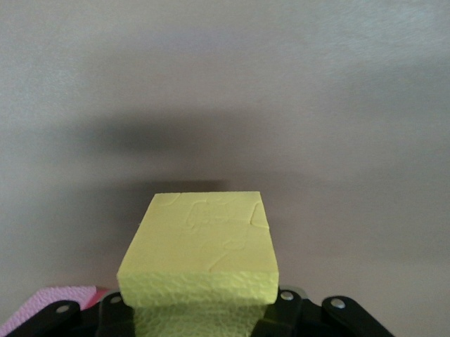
> Can I get the width of the yellow block located at (200,249)?
Approximately 57 millimetres.
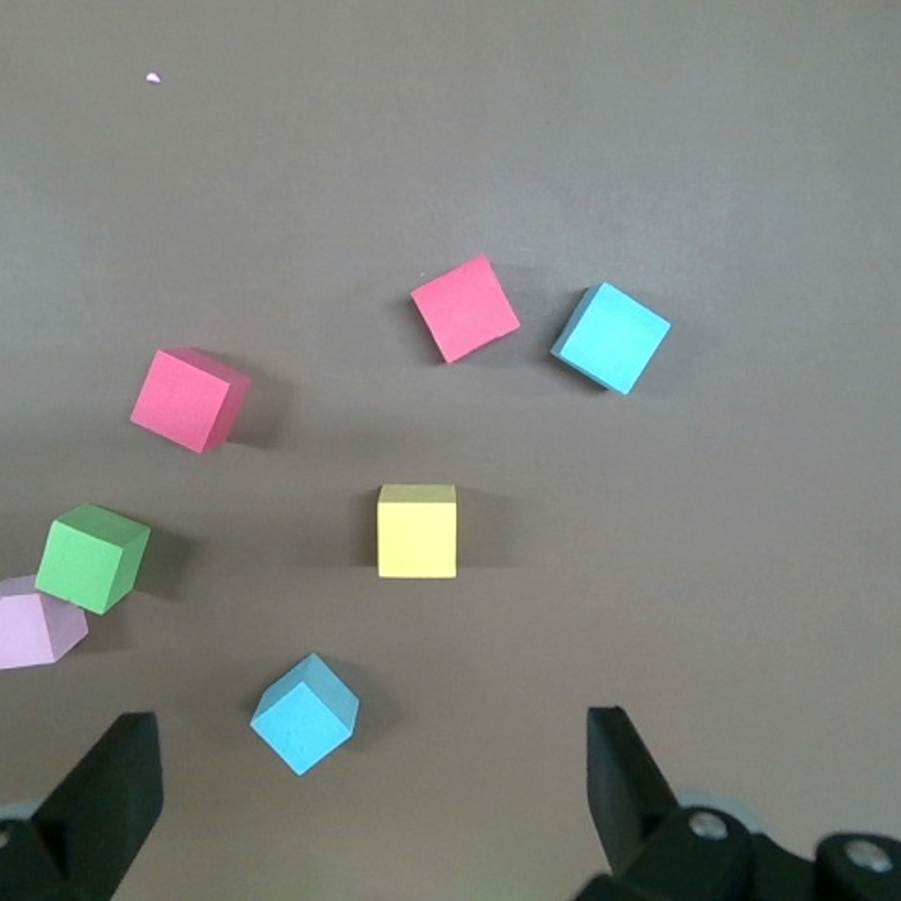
> Can I get the width of the green block located at (94,545)?
Approximately 72 millimetres.
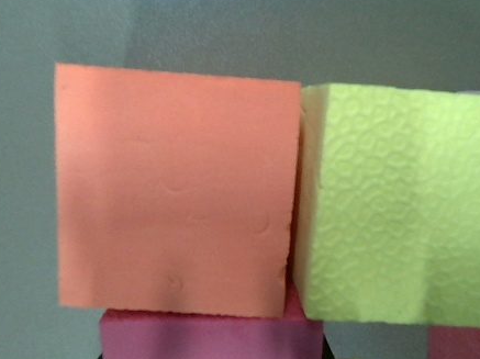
> Can I get the width of the orange block?
Approximately 54 millimetres.
